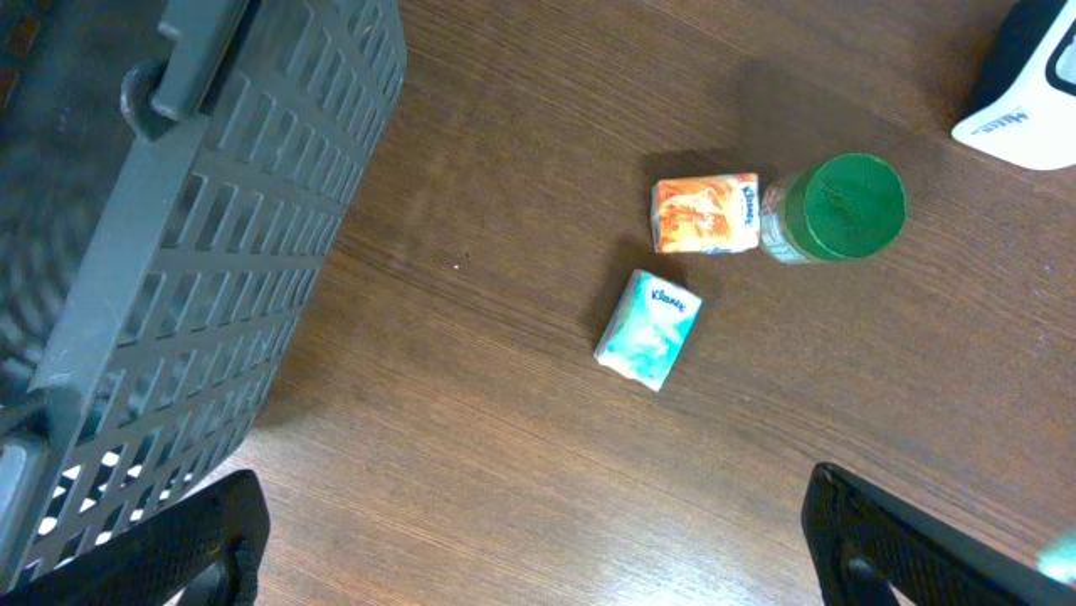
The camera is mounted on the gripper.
Operator: How far away from the viewer does the crinkled packet at column 644, row 337 sit (cm)? A rough figure will do.
Robot: 39 centimetres
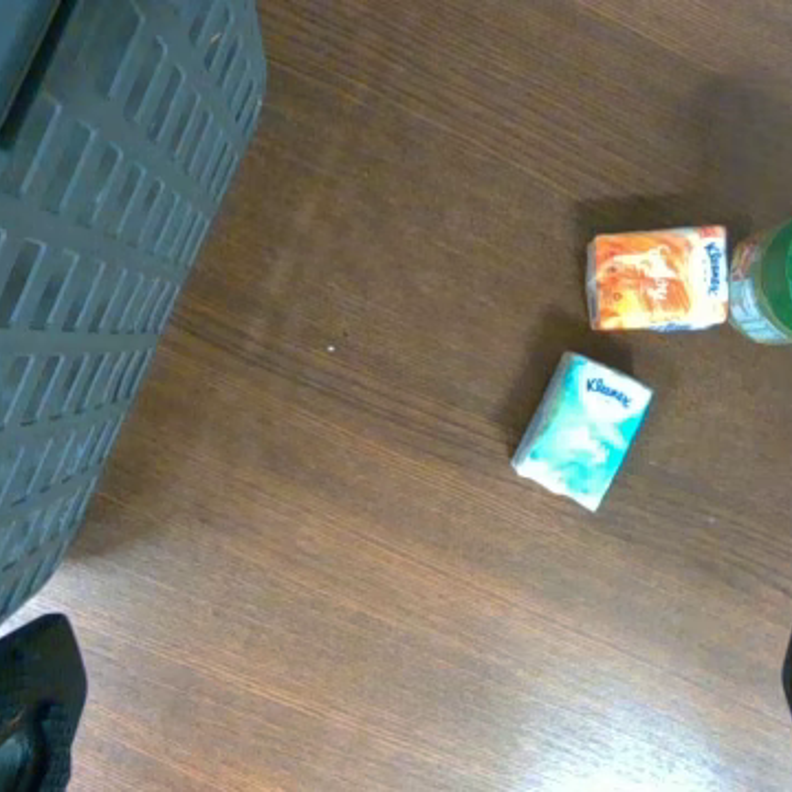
Operator: How far away from the viewer does the crinkled packet at column 581, row 430 sit (cm)? A rough figure will do.
Robot: 39 centimetres
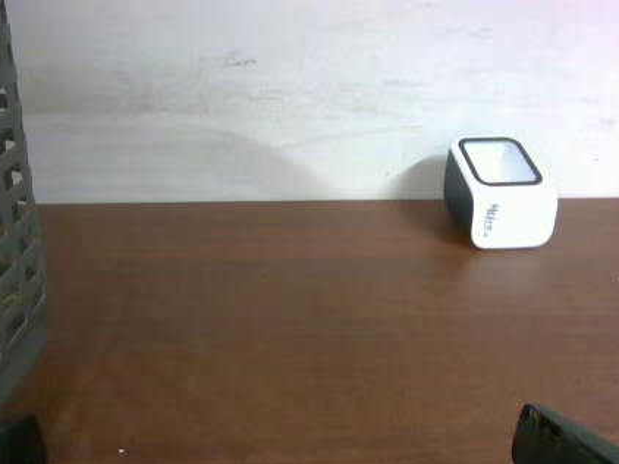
Operator: How far away from the viewer does the small white thermostat at column 502, row 198 sit (cm)? A rough figure will do.
Robot: 48 centimetres
